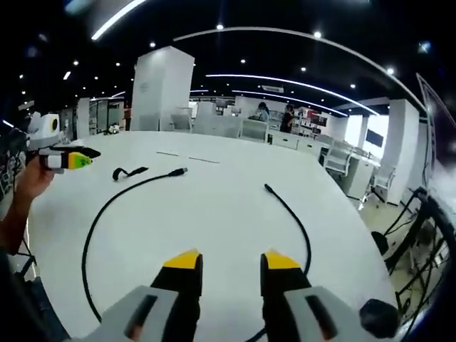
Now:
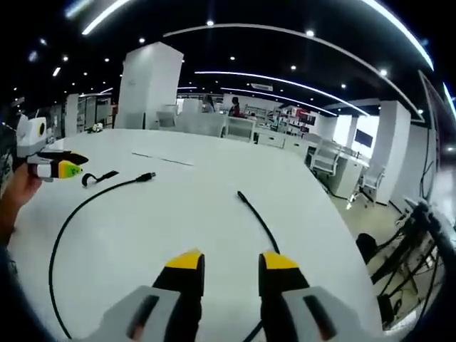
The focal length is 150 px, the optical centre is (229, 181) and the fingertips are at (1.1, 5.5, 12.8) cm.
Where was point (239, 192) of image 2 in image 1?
[265, 184]
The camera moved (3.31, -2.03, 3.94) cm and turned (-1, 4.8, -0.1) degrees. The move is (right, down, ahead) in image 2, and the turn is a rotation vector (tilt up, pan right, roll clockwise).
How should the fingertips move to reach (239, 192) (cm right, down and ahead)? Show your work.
Same point in image 1: (265, 184)
Lens distortion: too large to triangulate
Estimated depth ≈ 33.2 cm
Right of the camera = (x - centre x) × depth / focal length = (239 - 229) × 33.2 / 150 = 2.2 cm
Down from the camera = (y - centre y) × depth / focal length = (192 - 181) × 33.2 / 150 = 2.4 cm
Offset = (right, down, depth) - fingertips = (2.2, 2.4, 33.2) - (1.1, 5.5, 12.8) = (1.1, -3.1, 20.4) cm
Between the fingers? no
